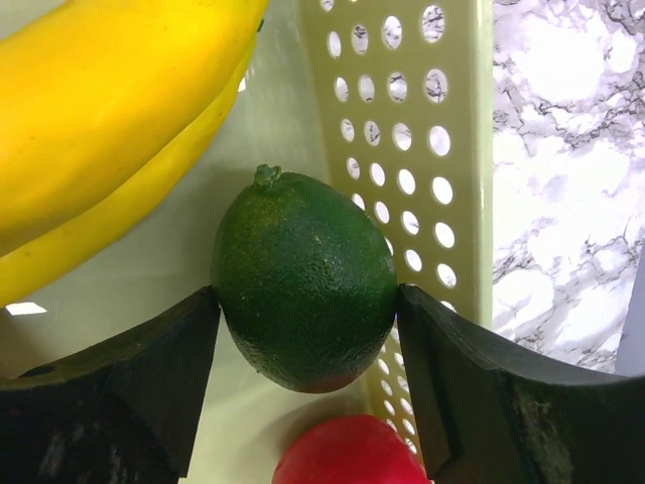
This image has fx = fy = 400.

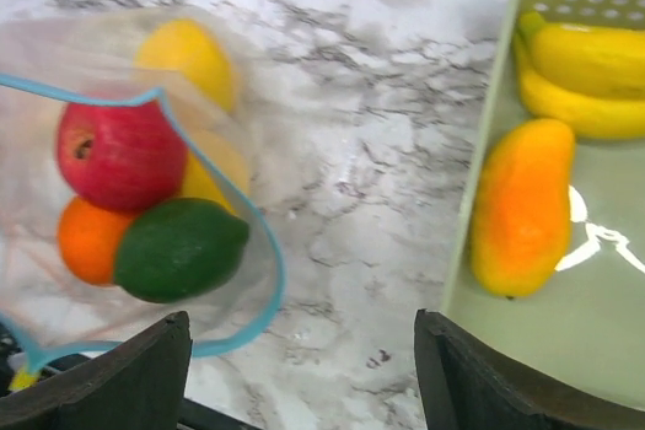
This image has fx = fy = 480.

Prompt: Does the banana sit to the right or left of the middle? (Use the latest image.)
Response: Right.

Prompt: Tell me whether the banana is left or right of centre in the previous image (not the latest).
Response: Left.

